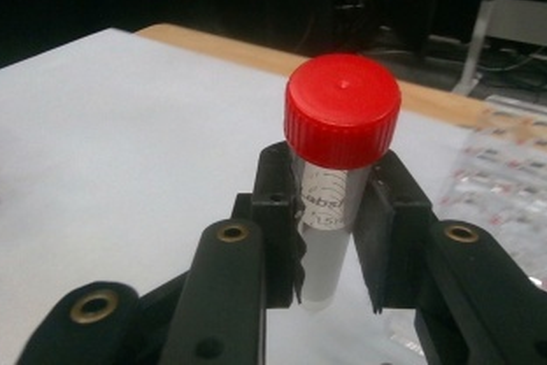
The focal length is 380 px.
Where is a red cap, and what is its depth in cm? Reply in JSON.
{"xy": [342, 95], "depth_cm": 5.6}
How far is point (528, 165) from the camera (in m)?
0.210
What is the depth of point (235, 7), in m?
1.582
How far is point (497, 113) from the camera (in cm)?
24.8
